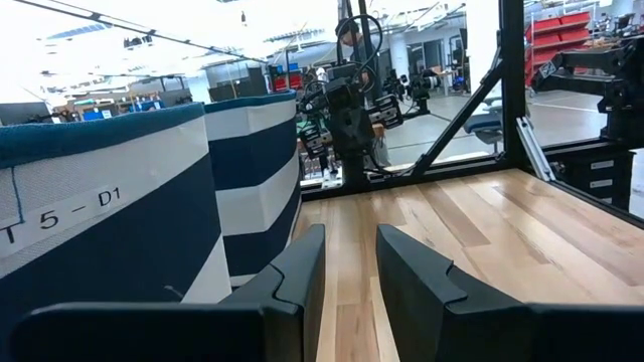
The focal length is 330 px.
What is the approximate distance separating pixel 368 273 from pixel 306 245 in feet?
1.261

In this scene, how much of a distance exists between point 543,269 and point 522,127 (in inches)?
16.87

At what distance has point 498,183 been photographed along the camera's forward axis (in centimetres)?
67.0

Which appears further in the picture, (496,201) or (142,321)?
(496,201)

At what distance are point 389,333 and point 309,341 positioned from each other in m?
0.302

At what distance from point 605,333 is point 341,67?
58.3 cm

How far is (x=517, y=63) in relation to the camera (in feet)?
2.253

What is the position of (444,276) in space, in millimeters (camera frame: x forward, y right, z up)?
(69, 26, -20)

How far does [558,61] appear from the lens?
93.0 centimetres

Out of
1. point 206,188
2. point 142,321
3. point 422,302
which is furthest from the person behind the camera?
point 206,188

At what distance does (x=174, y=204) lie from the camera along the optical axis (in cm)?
19.5

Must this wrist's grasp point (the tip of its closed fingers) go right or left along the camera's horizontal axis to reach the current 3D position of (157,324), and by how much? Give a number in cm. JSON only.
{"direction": "left", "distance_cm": 2.8}

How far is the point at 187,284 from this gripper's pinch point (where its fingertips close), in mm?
151

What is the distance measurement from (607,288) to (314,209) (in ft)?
1.666

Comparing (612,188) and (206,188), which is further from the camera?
(612,188)

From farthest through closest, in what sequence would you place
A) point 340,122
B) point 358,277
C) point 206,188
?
point 340,122 > point 358,277 > point 206,188

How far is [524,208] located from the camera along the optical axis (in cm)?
54.2

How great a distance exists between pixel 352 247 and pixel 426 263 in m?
0.460

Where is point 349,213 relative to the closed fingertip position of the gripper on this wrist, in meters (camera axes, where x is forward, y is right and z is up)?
(0.555, 0.041, -0.041)

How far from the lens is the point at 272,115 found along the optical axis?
18.20 inches

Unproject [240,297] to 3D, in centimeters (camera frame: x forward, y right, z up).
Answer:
(6.1, -1.6, -2.1)

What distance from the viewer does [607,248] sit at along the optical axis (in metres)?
0.402

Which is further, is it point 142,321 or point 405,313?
point 405,313

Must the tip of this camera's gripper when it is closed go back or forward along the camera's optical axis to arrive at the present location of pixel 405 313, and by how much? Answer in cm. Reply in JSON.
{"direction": "back", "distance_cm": 3.0}

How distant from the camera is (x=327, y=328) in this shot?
0.364m

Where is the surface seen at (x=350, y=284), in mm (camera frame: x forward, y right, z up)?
(435, 35, -134)

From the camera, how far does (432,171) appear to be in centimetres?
76.5
